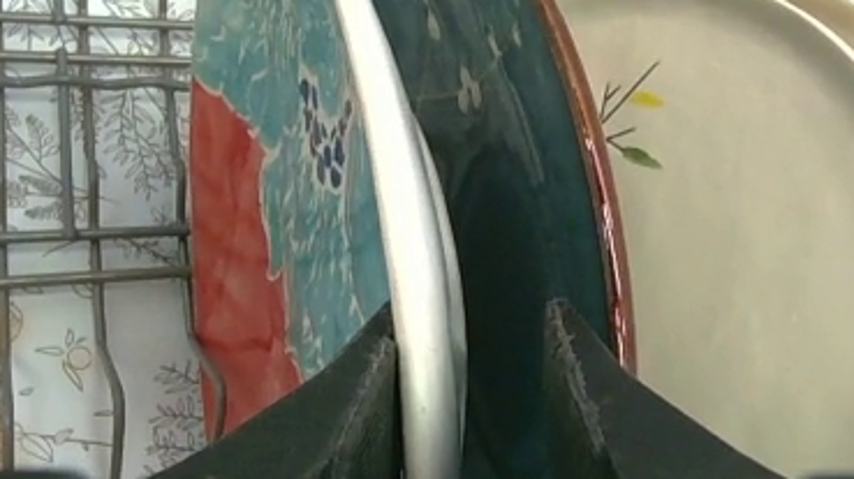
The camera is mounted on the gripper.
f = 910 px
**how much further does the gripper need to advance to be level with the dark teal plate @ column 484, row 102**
2.0 inches

